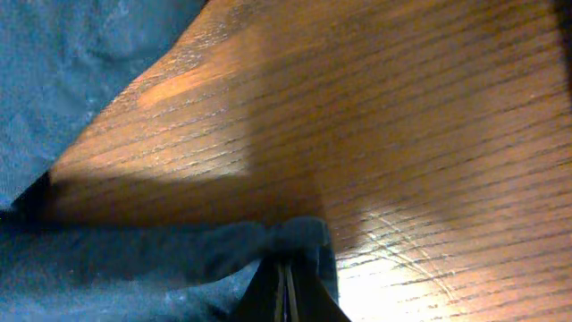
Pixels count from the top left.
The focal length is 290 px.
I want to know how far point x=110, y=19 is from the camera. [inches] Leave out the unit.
3.4

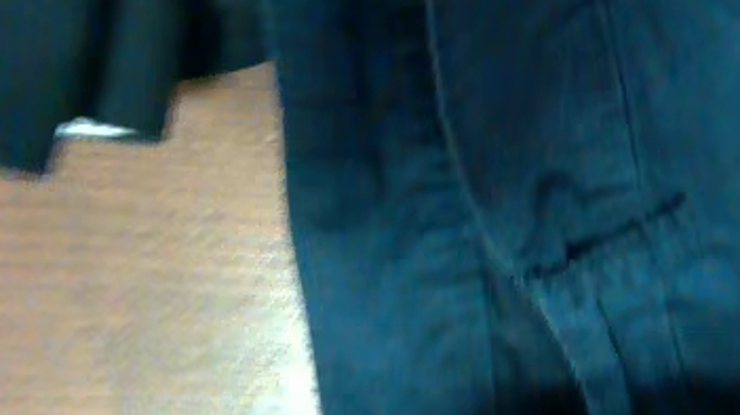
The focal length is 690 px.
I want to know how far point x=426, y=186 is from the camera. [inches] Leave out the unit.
6.1

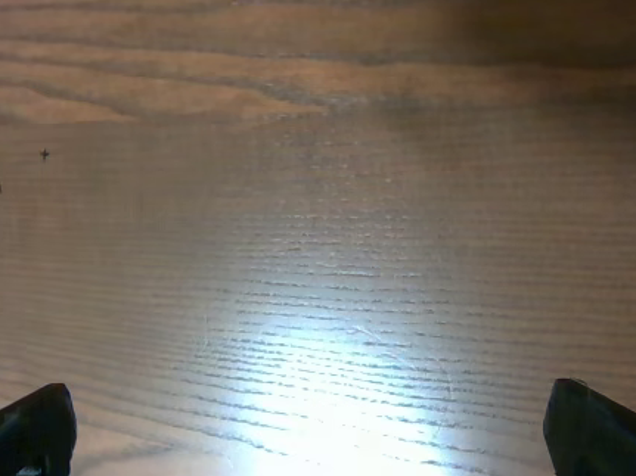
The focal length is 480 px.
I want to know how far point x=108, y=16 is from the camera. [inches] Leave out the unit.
9.6

